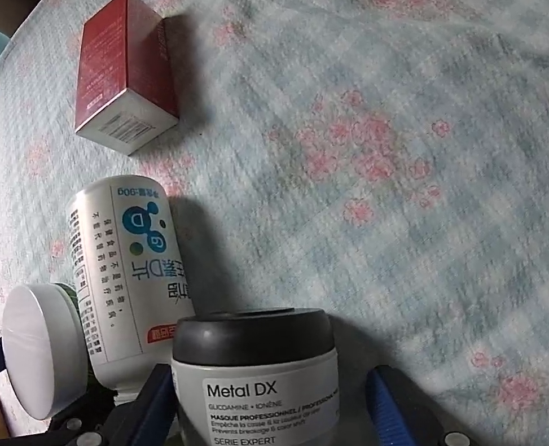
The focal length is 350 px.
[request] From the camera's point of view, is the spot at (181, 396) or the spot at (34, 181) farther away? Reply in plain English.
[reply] The spot at (34, 181) is further.
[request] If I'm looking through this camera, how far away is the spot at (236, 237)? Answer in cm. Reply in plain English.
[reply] It's roughly 14.5cm from the lens.
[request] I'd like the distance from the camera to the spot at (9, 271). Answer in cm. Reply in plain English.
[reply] 23.4cm from the camera.
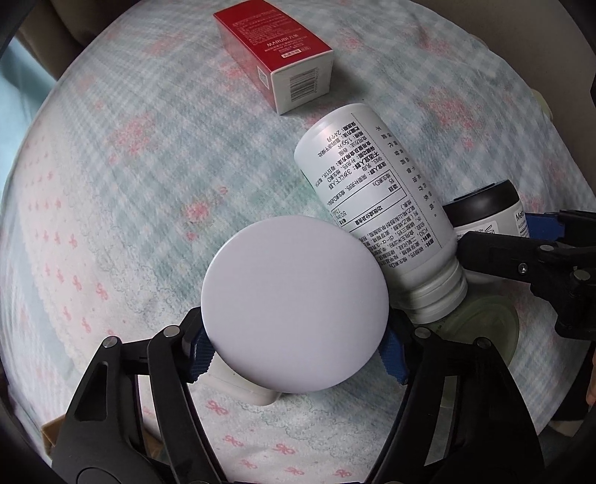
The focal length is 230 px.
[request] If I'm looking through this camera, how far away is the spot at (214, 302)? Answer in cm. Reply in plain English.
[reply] It's roughly 7.8cm from the lens.
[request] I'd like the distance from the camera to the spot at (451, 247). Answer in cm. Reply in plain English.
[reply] 8.4cm from the camera.
